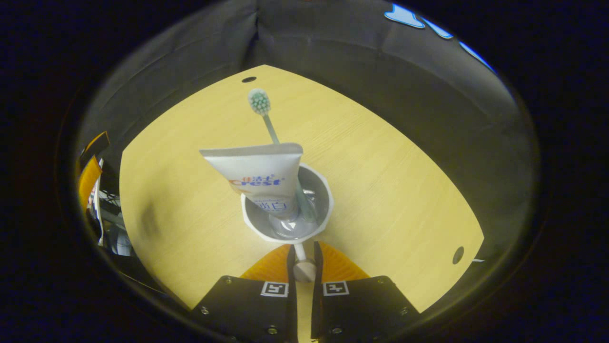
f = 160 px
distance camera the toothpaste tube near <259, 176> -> 0.070 metres
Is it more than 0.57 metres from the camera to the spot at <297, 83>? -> no
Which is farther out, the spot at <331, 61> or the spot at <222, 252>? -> the spot at <331, 61>
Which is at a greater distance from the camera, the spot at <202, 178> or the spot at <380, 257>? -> the spot at <202, 178>
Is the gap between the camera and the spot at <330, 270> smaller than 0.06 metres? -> no
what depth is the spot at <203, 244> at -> 0.195 metres
